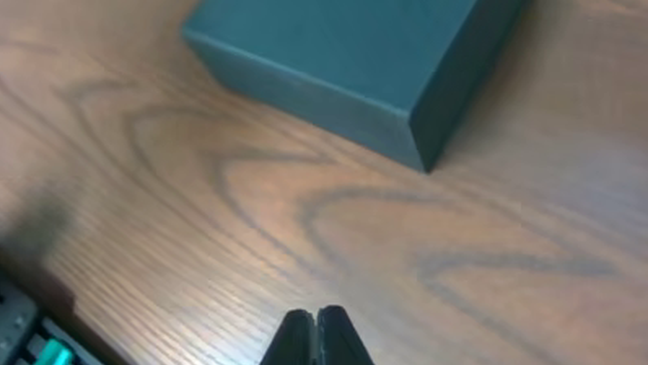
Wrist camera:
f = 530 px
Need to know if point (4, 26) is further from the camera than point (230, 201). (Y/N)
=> Y
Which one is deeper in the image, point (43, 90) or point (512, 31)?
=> point (43, 90)
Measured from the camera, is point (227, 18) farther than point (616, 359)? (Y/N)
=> Y
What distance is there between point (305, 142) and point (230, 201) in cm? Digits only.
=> 7.5
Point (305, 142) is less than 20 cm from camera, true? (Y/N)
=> N
